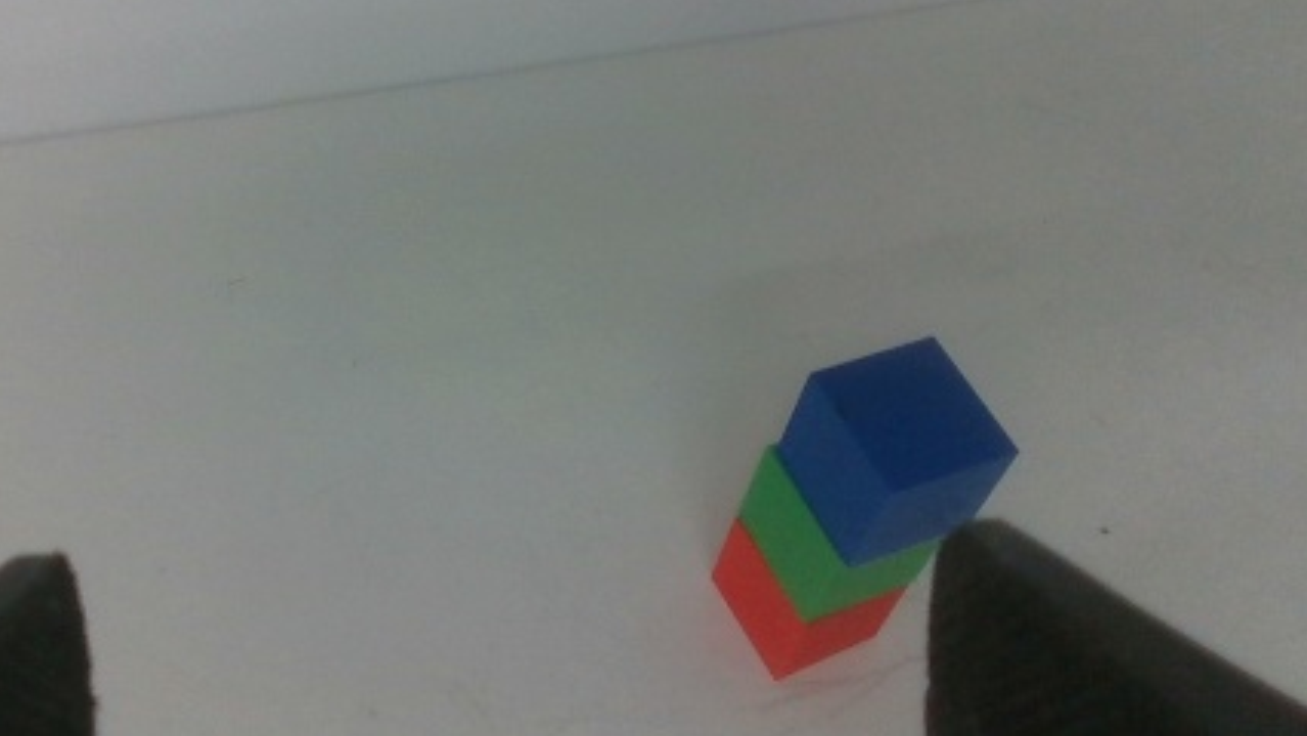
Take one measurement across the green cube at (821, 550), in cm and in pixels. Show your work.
Physical size ≈ 5.9 cm
Edge pixels: (744, 507), (891, 590)
Size in the image = √((891 - 744)² + (590 - 507)²) = 169 px
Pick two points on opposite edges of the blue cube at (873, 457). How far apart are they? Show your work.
Physical size ≈ 6.4 cm
Edge pixels: (807, 498), (975, 395)
Size in the image = √((975 - 807)² + (498 - 395)²) = 197 px
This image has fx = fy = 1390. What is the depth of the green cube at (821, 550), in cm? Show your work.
Depth = focal length × physical size / size in the image = 1390 × 5.9 / 169 = 48.5 cm
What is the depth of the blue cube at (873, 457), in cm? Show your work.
Depth = focal length × physical size / size in the image = 1390 × 6.4 / 197 = 45.2 cm
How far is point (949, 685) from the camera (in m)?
0.11
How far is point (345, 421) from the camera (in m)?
0.63
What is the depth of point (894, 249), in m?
0.71
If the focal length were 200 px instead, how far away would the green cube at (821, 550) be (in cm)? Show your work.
Depth = focal length × physical size / size in the image = 200 × 5.9 / 169 = 7.0 cm
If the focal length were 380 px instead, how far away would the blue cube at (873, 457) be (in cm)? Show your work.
Depth = focal length × physical size / size in the image = 380 × 6.4 / 197 = 12.3 cm
